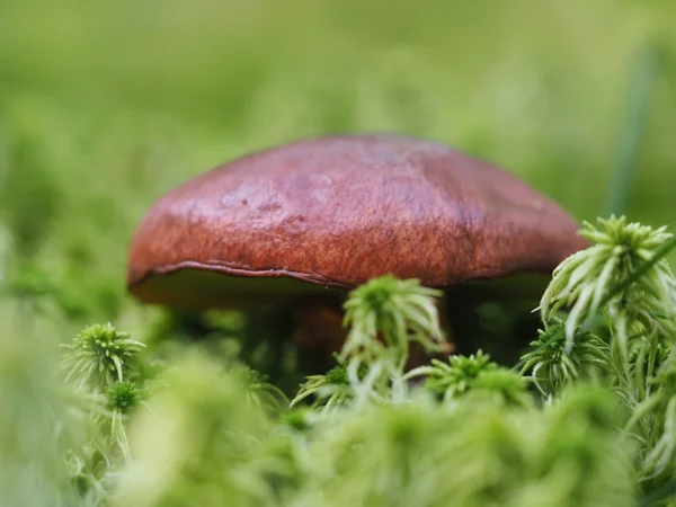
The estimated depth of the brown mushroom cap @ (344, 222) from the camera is 0.138 m.
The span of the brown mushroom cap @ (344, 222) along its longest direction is 0.056 m.
